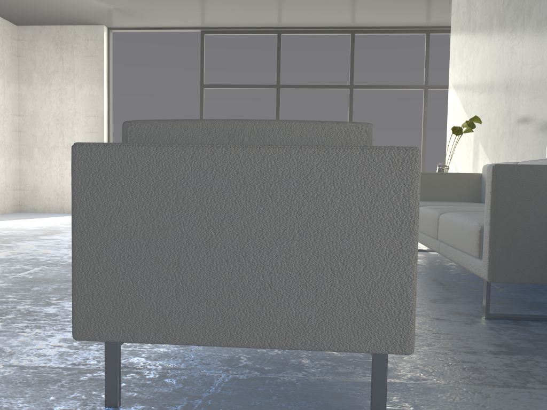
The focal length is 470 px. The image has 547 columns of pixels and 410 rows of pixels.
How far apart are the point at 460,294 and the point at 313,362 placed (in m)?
1.13

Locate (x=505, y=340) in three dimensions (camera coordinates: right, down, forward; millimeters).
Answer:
(771, 450, 1574)

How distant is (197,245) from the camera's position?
1013mm

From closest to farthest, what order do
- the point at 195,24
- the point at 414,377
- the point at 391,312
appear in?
the point at 391,312
the point at 414,377
the point at 195,24

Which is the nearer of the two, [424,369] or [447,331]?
[424,369]

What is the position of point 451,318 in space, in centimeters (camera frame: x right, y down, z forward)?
(68, 44, 181)

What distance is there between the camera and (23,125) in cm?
639

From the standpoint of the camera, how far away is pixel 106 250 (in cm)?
103

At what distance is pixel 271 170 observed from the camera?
0.99 m

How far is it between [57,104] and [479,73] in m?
5.18

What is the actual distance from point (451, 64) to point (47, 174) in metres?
5.24

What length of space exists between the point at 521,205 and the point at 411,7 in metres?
4.36

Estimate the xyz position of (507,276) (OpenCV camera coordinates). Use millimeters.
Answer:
(861, 265, 1746)

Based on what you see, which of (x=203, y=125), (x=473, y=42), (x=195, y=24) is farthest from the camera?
(x=195, y=24)

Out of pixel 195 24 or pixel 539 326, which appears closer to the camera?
pixel 539 326

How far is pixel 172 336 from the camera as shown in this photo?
1.03 metres

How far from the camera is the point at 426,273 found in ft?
8.82

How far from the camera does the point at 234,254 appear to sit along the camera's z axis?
101 cm

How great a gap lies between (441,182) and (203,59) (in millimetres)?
3990

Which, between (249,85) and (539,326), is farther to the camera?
(249,85)

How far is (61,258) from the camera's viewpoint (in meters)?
2.97

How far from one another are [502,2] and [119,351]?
3.93 meters

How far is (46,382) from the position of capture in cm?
119
